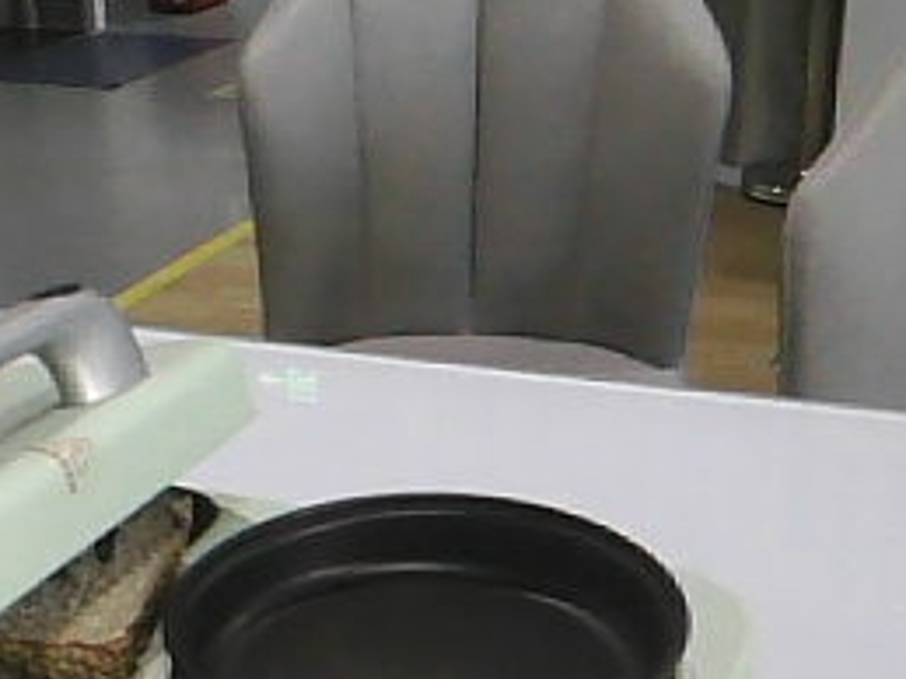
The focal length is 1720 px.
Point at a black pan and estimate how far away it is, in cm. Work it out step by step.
Location: (470, 645)
Endpoints: (166, 644), (683, 644)
Apparent span = 683 - 166 = 517 px
Real span: about 15.8 cm
Distance from the camera = focal length * real span / apparent span = 1720 * 15.8 / 517 = 52.6 cm
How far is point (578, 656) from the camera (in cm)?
55.6
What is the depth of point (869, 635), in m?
0.674
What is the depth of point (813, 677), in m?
0.648
